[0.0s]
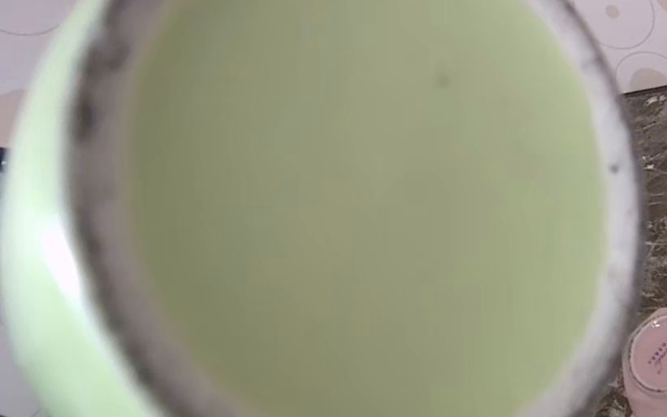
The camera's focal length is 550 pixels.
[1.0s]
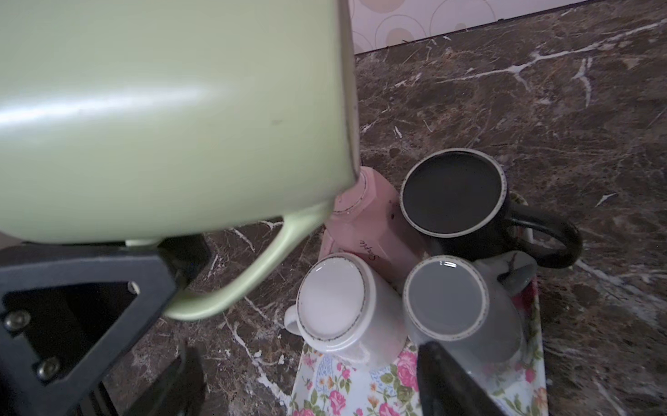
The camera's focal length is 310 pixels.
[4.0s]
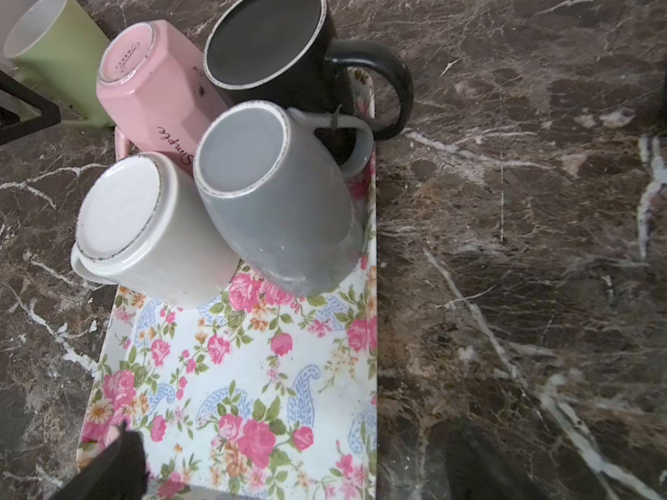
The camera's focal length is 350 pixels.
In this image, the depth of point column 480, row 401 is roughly 193 mm.
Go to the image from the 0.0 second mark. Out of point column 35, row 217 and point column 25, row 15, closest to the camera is point column 35, row 217.
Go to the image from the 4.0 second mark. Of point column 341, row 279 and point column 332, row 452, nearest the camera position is point column 332, row 452.
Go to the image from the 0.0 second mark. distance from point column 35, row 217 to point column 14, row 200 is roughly 6 mm
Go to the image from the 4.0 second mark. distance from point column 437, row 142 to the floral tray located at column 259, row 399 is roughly 204 mm
